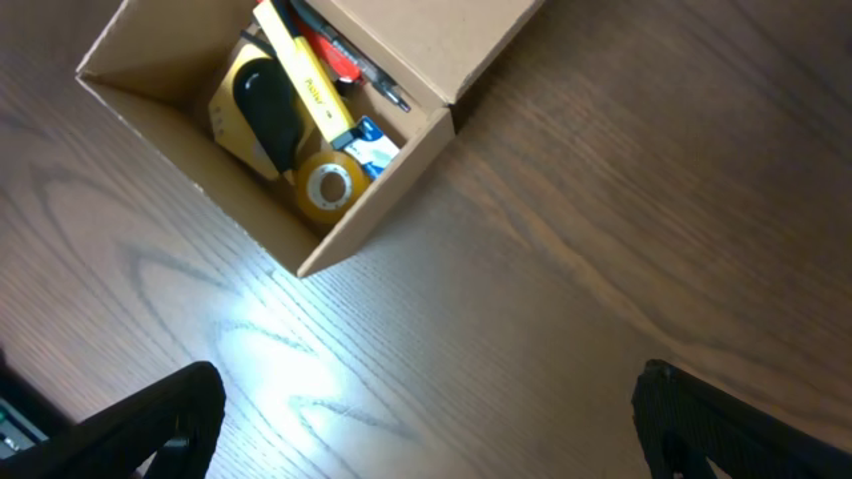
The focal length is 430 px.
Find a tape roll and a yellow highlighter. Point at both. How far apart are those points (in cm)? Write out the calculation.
Tape roll: pixel (324, 204), depth ≈ 33.6 cm
Yellow highlighter: pixel (302, 67), depth ≈ 31.6 cm
Offset in the image plane ≈ 10.0 cm
Depth offset = 33.6 - 31.6 = 2.0 cm
Total distance = √(offset in the image plane² + depth offset²) = √(10.0² + 2.0²) = 10.2 cm
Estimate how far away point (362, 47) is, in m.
0.296
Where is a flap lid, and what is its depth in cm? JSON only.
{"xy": [445, 35], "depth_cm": 23.3}
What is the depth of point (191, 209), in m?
0.367
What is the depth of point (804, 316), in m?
0.318
